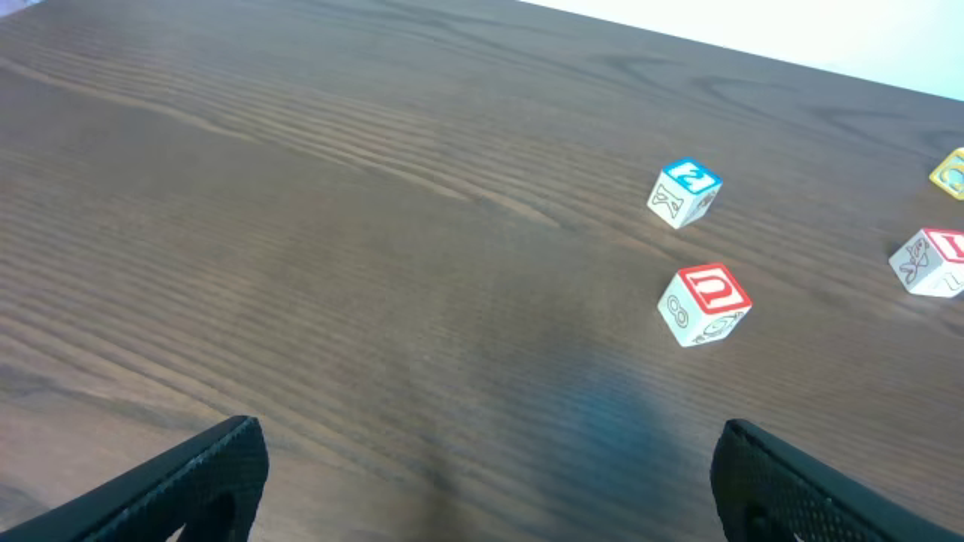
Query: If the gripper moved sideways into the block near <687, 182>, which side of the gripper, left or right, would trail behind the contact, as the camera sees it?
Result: left
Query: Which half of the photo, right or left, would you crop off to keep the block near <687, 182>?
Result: left
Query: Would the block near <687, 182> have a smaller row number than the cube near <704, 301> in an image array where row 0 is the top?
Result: yes
